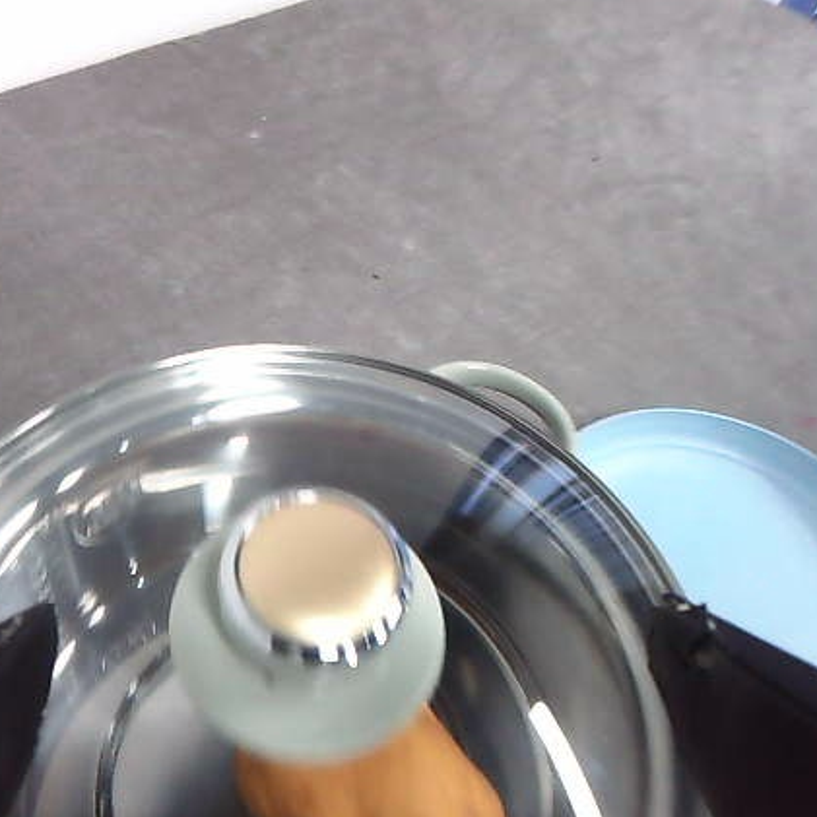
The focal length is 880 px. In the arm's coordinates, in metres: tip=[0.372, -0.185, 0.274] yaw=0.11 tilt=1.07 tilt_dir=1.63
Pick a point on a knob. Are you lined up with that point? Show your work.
Knob: at (307, 620)
Where the gripper would land, going straight down: below the picture
Offset right in the picture ≈ -0.006 m
Offset up in the picture ≈ 0.037 m
Picture right, in the arm's axes = (cos(yaw), sin(yaw)) = (cos(0.11), sin(0.11)) = (0.994, 0.110)
Picture up, in the arm's axes = (-sin(yaw), cos(yaw)) = (-0.110, 0.994)
Move = offset right × picture right + offset up × picture up = -0.006 × (0.994, 0.110) + 0.037 × (-0.110, 0.994) = (-0.010, 0.036) m
New position = tip + move = (0.372, -0.185) + (-0.010, 0.036) = (0.362, -0.149) m
Distance to move = √((-0.010)² + 0.036²) = 0.037 m
Lined up (within 0.02 m)? 0.037 ≥ 0.02, so no
